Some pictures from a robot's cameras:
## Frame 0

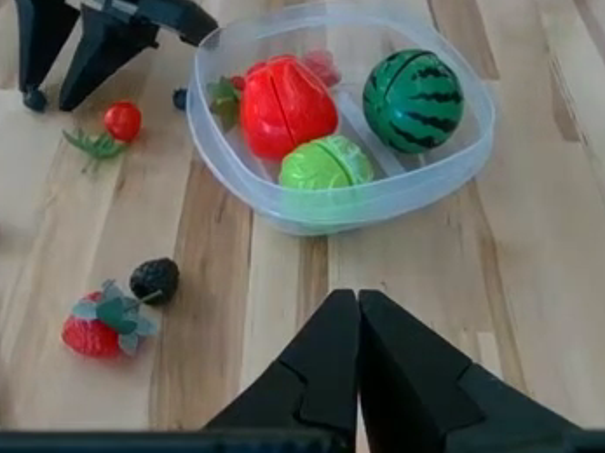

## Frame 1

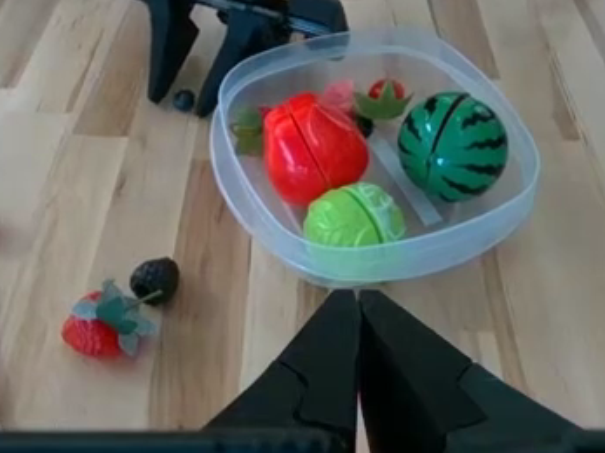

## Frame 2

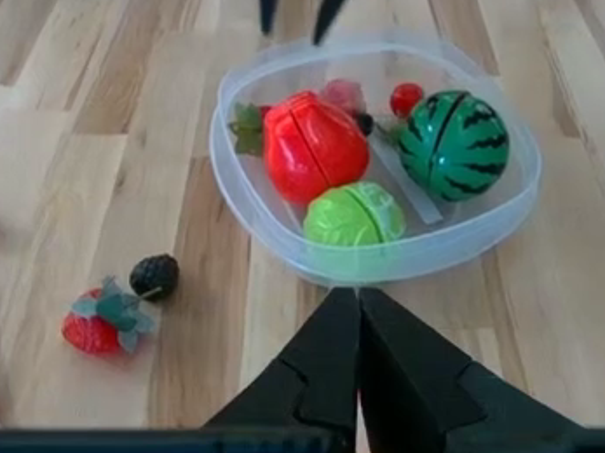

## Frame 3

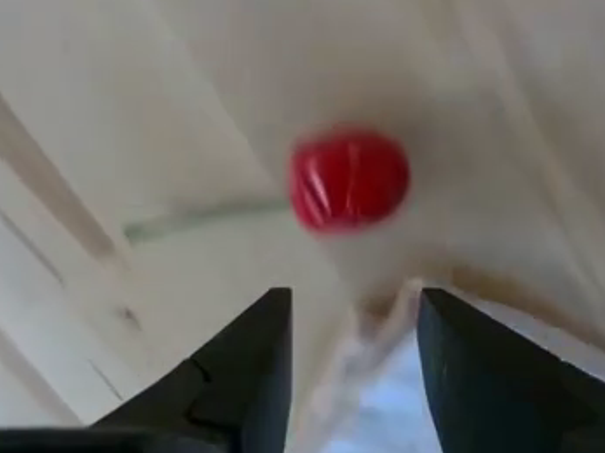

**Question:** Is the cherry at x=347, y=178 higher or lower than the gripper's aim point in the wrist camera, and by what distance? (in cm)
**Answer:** up: 2 centimetres

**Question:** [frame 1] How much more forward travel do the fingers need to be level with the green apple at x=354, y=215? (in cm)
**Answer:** approximately 17 centimetres

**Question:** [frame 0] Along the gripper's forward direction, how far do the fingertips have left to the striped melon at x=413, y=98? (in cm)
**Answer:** approximately 23 centimetres

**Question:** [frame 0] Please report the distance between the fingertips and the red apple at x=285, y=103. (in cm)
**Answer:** approximately 24 centimetres

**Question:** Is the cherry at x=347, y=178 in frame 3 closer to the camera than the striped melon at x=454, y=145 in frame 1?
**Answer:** yes

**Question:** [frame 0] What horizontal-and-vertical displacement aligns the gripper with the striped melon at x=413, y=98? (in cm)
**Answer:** right: 4 centimetres / up: 1 centimetre

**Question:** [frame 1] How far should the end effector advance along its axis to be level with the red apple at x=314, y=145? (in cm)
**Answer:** approximately 20 centimetres

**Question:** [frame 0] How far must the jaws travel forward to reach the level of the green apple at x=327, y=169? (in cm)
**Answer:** approximately 20 centimetres

